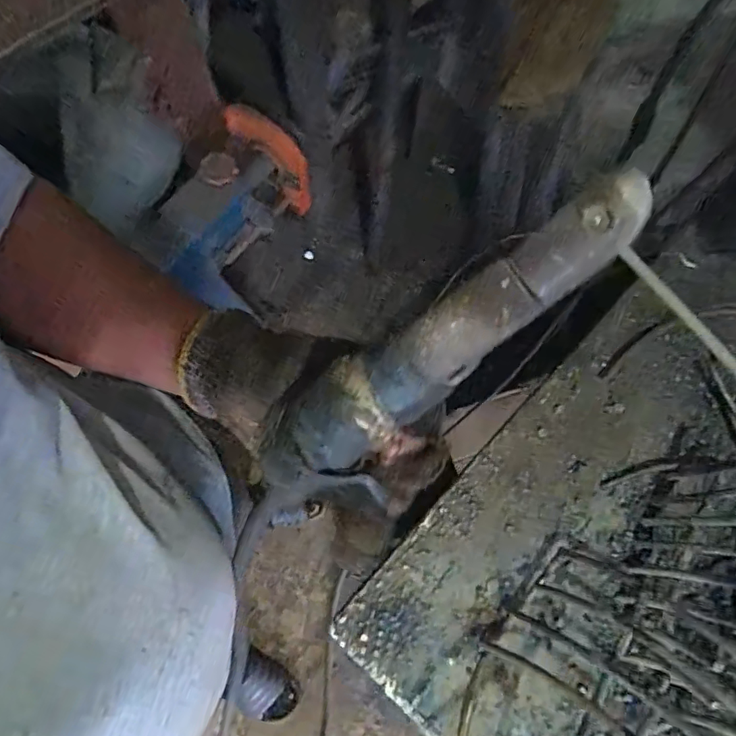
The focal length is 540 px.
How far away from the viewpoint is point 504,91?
3.487 feet

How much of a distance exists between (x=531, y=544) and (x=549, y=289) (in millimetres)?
229

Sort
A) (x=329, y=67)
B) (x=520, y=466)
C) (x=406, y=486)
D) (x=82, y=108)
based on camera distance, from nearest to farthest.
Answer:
(x=406, y=486)
(x=520, y=466)
(x=82, y=108)
(x=329, y=67)

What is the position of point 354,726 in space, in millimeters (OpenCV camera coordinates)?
(-28, 737, 1110)

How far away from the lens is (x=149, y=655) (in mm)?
254

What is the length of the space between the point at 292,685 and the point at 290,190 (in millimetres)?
988

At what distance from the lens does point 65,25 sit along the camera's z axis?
0.825 m

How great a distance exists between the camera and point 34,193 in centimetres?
31.5

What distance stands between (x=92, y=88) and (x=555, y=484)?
0.959 metres

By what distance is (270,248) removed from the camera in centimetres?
140.4

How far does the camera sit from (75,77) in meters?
0.890

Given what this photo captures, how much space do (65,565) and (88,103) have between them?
36.67 inches

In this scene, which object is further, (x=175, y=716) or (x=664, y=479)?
(x=664, y=479)

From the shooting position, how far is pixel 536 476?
1.257ft

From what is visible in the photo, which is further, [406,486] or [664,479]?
[664,479]

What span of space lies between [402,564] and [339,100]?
1038mm

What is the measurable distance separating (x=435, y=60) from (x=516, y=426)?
0.926 meters

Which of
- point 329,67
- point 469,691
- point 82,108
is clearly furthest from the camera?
point 329,67

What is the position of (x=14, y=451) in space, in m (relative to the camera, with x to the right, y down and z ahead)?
(-0.141, 0.033, 0.216)

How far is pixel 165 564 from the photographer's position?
27.5cm

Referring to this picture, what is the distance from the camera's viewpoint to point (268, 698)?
1077 mm

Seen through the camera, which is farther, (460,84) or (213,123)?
(460,84)

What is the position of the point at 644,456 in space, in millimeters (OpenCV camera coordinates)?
(203, 65, 397)
